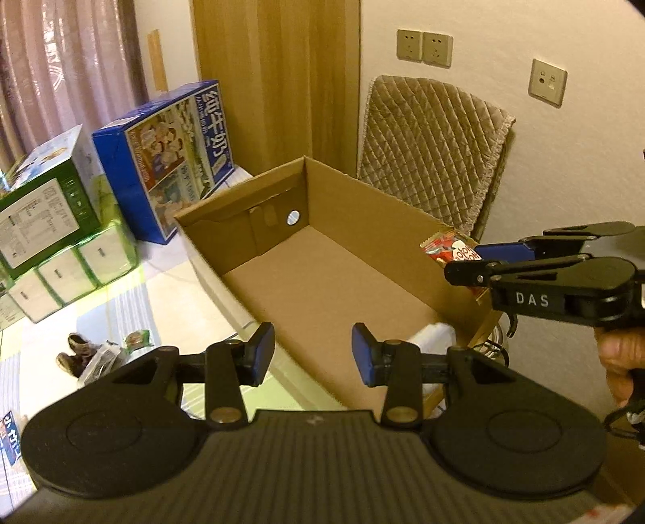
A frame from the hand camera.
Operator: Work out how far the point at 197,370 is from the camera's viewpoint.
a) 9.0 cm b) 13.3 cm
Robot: a
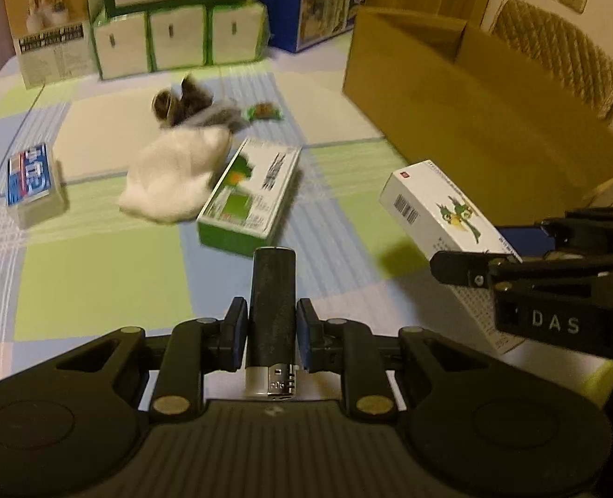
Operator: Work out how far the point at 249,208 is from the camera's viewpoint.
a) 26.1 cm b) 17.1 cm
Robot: a
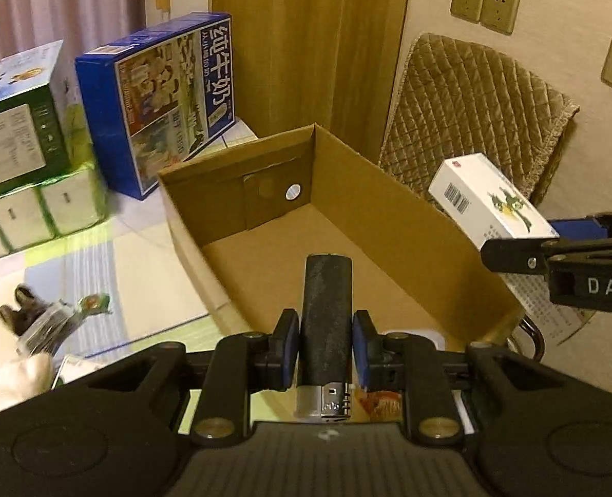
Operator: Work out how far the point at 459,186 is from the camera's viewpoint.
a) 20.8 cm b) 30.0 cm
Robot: a
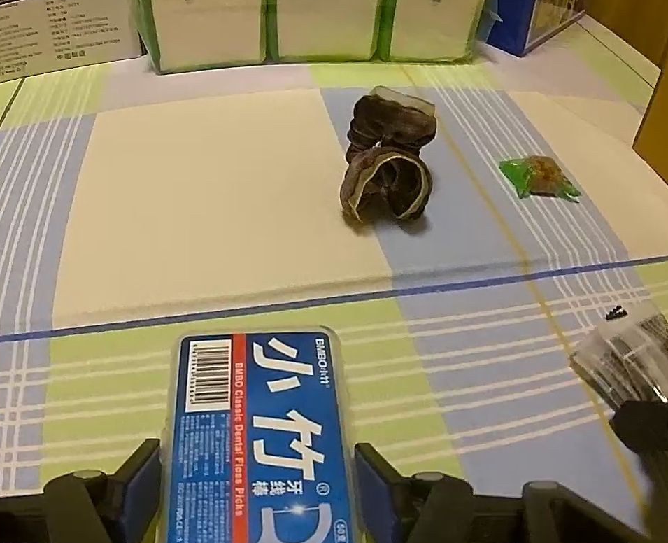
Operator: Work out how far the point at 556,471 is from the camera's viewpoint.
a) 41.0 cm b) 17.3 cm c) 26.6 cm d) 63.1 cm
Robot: b
